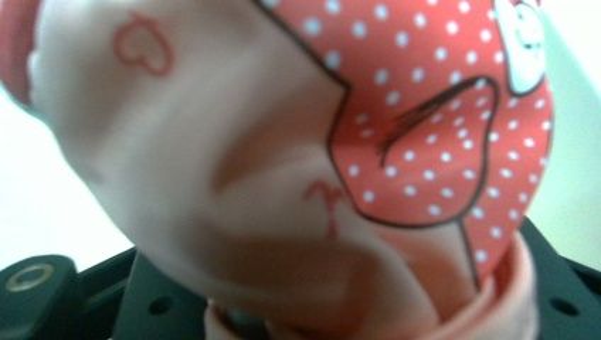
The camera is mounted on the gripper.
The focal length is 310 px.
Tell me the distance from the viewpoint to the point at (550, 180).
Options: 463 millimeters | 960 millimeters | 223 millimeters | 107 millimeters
223 millimeters
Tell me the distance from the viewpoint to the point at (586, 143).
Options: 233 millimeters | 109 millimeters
233 millimeters
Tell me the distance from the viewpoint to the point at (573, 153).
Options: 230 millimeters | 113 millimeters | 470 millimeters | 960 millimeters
230 millimeters
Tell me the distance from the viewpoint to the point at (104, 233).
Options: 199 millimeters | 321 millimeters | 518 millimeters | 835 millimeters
199 millimeters
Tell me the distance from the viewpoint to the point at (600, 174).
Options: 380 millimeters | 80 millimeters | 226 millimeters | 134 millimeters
226 millimeters
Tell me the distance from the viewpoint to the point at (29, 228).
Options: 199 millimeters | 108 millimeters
199 millimeters
